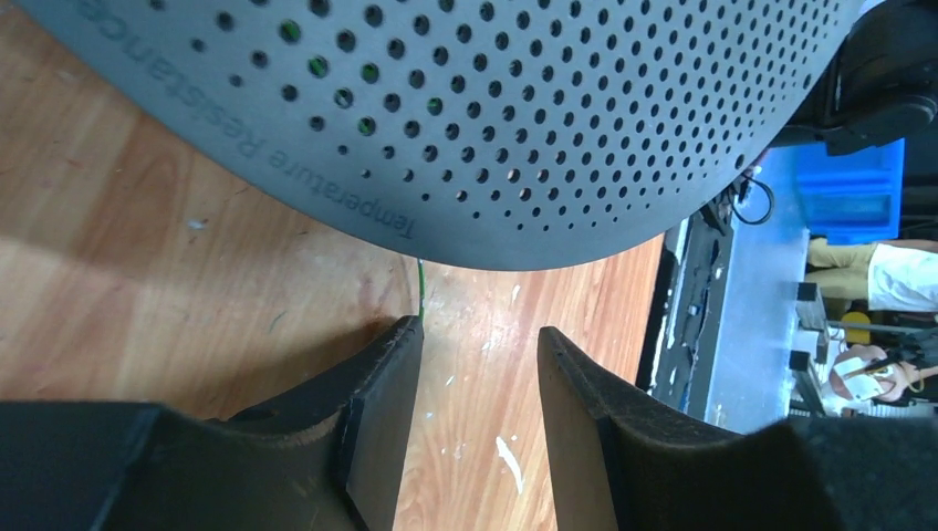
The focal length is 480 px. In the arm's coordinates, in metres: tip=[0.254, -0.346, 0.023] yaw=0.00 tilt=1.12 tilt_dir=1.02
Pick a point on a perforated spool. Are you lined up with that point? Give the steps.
Perforated spool: at (395, 115)
Spot straight below the gripper: (436, 324)
Gap right in the image ≈ -0.057 m
Gap up in the image ≈ 0.046 m
Image right, in the arm's axes = (cos(yaw), sin(yaw)) = (cos(0.00), sin(0.00)) = (1.000, 0.000)
Image up, in the arm's axes = (-sin(yaw), cos(yaw)) = (0.000, 1.000)
Move = gap right × image right + gap up × image up = -0.057 × (1.000, 0.000) + 0.046 × (0.000, 1.000) = (-0.057, 0.046) m
Target = tip + move = (0.254, -0.346) + (-0.057, 0.046) = (0.197, -0.300) m
Distance to move = √((-0.057)² + 0.046²) = 0.073 m
Lined up (within 0.02 m)? 0.073 ≥ 0.02, so no
